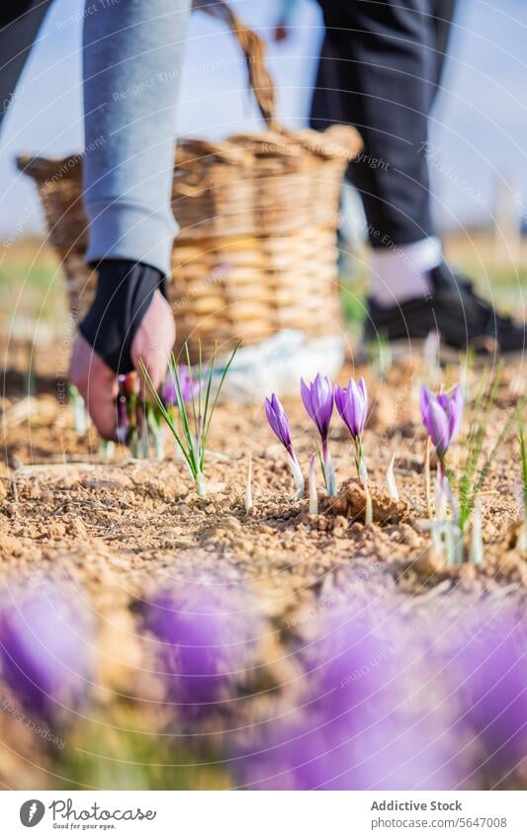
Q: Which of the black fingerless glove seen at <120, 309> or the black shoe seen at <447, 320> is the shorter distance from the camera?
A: The black fingerless glove
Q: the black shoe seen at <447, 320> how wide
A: 0.11 meters
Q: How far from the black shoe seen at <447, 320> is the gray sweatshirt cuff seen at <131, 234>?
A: 0.67 meters
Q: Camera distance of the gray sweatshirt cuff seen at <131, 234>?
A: 1.37 meters
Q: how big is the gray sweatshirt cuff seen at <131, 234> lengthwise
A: 0.09 meters
